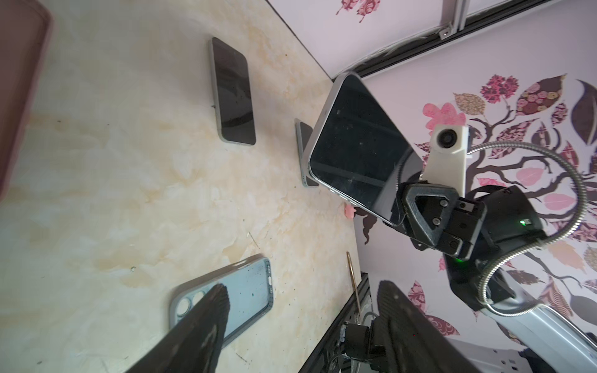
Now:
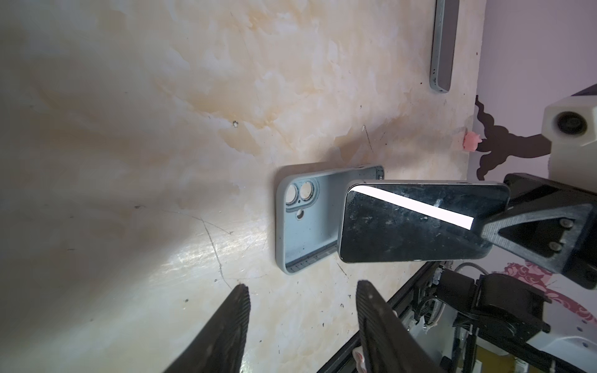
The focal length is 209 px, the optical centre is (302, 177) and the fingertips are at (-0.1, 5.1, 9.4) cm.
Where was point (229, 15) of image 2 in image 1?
[130, 200]
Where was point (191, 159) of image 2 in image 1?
[92, 308]
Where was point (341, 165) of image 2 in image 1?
[230, 268]
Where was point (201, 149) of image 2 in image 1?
[101, 297]
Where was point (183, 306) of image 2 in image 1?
out of view
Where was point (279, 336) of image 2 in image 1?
out of view
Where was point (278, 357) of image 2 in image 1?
out of view
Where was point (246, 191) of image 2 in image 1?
[142, 318]
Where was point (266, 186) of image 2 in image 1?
[161, 307]
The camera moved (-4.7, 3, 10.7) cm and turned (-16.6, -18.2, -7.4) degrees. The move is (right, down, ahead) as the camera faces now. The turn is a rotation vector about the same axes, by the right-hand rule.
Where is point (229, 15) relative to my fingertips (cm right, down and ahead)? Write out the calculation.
Match in image 1: (130, 200)
Lens distortion: small, but non-square pixels can throw off triangulation
Estimated depth ≈ 12.1 cm
Right of the camera ≈ -4.3 cm
Down from the camera ≈ -8.8 cm
Offset = (right, down, depth) - fingertips = (-4.3, -8.8, 12.1) - (-0.1, 5.1, 9.4) = (-4.2, -13.9, 2.7) cm
Between the fingers? no
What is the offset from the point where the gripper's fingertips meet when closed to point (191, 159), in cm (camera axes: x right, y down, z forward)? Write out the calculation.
Match in image 1: (92, 308)
Lens distortion: small, but non-square pixels can throw off triangulation
Estimated depth ≈ 11.6 cm
Right of the camera = (x - centre x) · depth / focal length = (191 - 302) · 11.6 / 209 = -6.2 cm
Down from the camera = (y - centre y) · depth / focal length = (159 - 177) · 11.6 / 209 = -1.0 cm
Offset = (right, down, depth) - fingertips = (-6.2, -1.0, 11.6) - (-0.1, 5.1, 9.4) = (-6.1, -6.1, 2.2) cm
Between the fingers? no
